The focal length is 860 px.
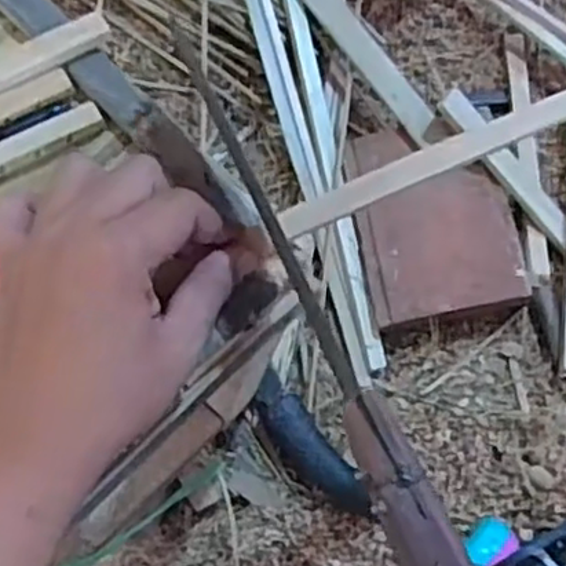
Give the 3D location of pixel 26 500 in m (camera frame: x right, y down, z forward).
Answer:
(-0.093, 0.080, 0.316)

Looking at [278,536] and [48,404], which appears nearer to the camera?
[48,404]

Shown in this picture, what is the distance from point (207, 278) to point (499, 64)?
564 mm

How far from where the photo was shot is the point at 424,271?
751mm

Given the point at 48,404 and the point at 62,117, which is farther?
the point at 62,117

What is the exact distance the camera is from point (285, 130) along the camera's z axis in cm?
78.9

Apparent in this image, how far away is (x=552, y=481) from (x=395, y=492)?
0.422 m

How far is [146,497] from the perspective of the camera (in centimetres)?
68.1

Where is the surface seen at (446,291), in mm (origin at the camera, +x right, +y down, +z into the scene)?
(144, 7, 748)

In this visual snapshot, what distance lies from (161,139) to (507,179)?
1.405 ft

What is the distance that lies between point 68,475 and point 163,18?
0.610m

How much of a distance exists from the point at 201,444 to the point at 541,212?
0.369 metres

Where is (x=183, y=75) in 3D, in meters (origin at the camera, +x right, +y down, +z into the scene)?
(-0.094, -0.200, 0.838)

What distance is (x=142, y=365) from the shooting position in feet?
1.136

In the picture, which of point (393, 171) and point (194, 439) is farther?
point (194, 439)

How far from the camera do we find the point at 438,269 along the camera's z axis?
0.750 metres

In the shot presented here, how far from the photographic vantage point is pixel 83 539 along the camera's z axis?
0.651 meters

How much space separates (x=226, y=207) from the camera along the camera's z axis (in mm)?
418

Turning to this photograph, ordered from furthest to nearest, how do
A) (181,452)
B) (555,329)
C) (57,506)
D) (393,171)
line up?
(555,329) > (181,452) > (393,171) > (57,506)

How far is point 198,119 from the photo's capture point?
2.726ft

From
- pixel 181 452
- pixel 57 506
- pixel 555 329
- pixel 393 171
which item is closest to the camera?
pixel 57 506

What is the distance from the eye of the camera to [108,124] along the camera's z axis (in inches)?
17.10

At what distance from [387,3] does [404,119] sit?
13.9cm
